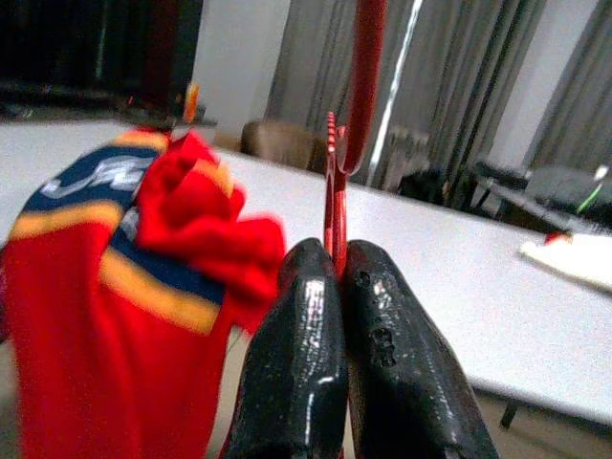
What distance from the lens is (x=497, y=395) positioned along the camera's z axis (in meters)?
0.315

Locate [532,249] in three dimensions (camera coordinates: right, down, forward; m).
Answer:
(0.439, 0.048, 0.749)

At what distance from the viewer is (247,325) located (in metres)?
0.312

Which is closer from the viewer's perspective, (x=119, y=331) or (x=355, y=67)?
(x=355, y=67)

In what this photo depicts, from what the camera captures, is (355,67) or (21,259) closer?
(355,67)

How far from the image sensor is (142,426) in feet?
0.942

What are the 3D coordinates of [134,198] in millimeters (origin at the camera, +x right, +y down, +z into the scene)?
(-153, -23, 340)

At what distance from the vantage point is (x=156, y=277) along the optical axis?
0.299m

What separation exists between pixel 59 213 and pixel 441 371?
1.083 feet

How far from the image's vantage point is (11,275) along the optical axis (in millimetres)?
288

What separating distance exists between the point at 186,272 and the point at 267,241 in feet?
0.232

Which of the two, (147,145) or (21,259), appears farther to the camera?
(147,145)

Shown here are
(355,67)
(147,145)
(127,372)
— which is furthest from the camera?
(147,145)

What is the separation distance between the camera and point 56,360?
28.0 cm

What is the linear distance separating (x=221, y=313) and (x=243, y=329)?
23 mm

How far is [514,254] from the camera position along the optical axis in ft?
2.438

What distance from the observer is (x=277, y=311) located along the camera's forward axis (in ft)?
0.216

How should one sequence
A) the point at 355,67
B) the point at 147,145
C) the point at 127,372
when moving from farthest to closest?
the point at 147,145, the point at 127,372, the point at 355,67

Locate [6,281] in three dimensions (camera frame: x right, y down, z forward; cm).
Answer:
(-22.6, 4.3, 28.8)

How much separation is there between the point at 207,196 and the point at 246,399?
0.304 m

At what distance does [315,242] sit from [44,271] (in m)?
0.281

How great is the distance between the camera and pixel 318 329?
6.1 cm

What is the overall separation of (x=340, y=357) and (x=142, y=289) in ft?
0.870
